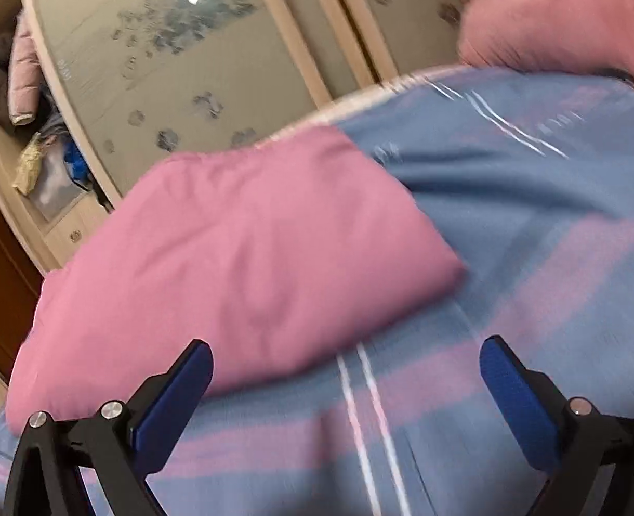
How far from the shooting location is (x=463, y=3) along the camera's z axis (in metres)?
0.710

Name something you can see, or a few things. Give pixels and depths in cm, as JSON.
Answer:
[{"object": "garment", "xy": [250, 263], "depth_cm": 18.4}]

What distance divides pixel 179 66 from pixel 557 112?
960 mm

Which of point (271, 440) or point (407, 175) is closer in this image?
point (271, 440)

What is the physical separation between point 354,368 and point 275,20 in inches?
37.14

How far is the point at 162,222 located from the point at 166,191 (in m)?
0.056

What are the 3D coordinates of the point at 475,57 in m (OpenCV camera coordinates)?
(0.366, -0.477, 0.581)

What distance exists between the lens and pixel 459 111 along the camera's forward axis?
14.99 inches

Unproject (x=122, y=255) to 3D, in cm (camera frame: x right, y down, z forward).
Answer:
(-17.0, -0.1, 24.2)

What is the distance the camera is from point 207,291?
0.181m

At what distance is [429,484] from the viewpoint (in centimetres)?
9.7

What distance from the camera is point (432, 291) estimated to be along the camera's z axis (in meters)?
0.159

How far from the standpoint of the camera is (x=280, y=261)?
0.179 m

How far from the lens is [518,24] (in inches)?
14.46

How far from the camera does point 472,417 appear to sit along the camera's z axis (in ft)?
0.365

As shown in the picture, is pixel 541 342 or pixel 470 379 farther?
pixel 470 379

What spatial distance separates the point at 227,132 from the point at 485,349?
971mm

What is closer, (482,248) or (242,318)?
(482,248)
